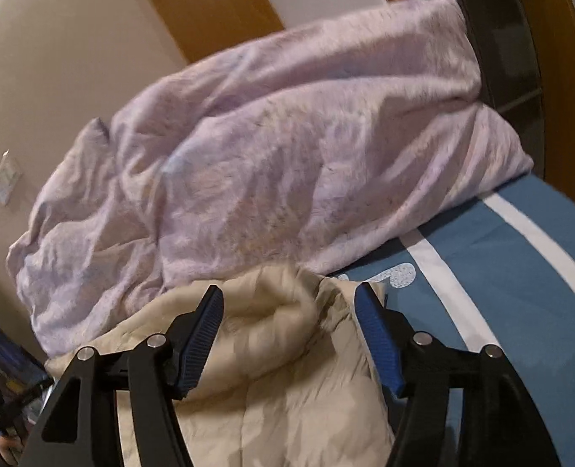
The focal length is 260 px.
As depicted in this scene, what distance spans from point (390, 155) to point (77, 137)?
54.2 centimetres

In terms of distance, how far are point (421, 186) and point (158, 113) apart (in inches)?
12.90

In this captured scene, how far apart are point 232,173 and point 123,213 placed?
239 millimetres

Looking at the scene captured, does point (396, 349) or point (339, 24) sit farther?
point (339, 24)

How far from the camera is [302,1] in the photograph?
29.5cm

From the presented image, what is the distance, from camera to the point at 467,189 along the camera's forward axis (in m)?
0.263

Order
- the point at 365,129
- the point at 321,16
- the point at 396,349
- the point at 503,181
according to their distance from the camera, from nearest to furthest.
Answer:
the point at 396,349, the point at 365,129, the point at 503,181, the point at 321,16

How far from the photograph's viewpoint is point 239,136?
0.258 metres

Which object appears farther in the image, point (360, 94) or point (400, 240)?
point (400, 240)

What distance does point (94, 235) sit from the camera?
0.355 metres

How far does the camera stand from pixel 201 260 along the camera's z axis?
1.140 ft

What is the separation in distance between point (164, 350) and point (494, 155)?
0.380 metres

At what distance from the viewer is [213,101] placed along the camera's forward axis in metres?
0.268

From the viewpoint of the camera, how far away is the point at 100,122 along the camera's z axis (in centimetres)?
33.9

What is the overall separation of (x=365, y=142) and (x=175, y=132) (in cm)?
23.1

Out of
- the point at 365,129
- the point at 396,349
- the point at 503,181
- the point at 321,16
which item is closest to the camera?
the point at 396,349

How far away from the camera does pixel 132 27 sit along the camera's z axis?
0.905 ft

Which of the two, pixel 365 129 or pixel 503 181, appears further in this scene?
pixel 503 181

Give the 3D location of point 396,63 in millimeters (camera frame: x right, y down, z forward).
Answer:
(131, -203, 242)

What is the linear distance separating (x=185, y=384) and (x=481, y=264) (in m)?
0.281

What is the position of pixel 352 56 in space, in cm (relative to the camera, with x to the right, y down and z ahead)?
(7.4, -20.0, 23.8)

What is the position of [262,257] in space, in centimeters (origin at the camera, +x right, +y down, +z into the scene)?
(-3.1, 3.1, 32.5)

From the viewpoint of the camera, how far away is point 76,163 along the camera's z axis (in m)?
0.329
